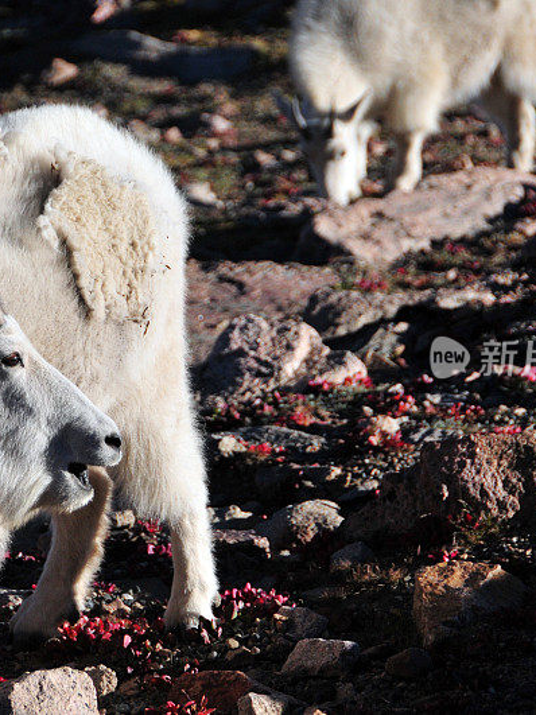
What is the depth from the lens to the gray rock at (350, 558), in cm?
1060.2
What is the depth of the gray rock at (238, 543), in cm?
1164.1
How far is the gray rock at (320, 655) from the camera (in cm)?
860.2
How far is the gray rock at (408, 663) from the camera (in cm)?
814.8
